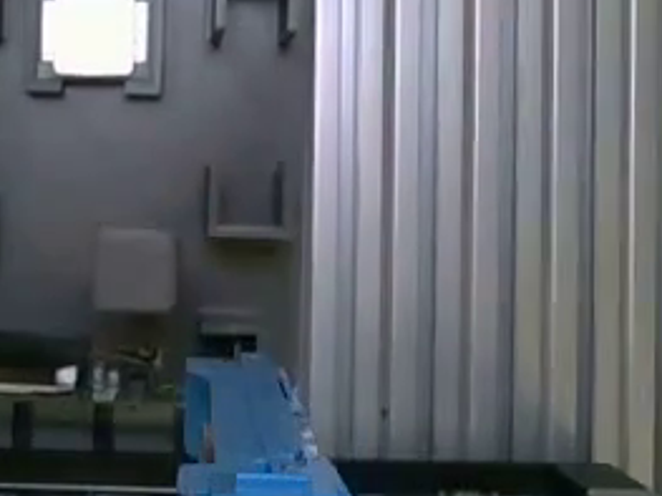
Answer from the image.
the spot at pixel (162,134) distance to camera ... 47 cm
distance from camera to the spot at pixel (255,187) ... 48 cm
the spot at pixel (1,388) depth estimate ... 39 cm
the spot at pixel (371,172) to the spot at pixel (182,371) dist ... 14 cm
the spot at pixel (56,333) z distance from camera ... 46 cm
